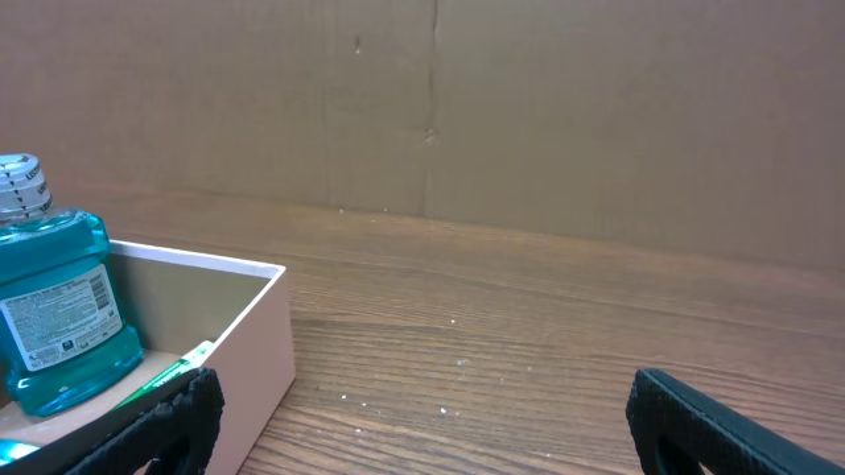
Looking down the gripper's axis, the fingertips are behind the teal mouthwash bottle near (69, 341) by 16 cm.
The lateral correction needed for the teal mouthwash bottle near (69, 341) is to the left.
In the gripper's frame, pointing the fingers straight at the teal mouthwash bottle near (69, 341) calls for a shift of 24 cm left and 11 cm down.
